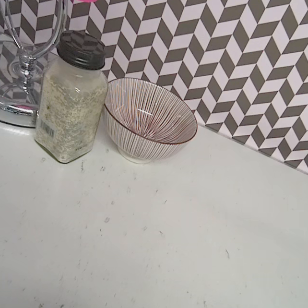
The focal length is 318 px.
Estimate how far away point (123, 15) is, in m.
0.454
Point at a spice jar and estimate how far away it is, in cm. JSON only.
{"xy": [70, 98], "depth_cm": 29.2}
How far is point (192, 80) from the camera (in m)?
0.494
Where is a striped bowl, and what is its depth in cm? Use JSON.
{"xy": [150, 121], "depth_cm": 41.4}
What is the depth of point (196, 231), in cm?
35.3
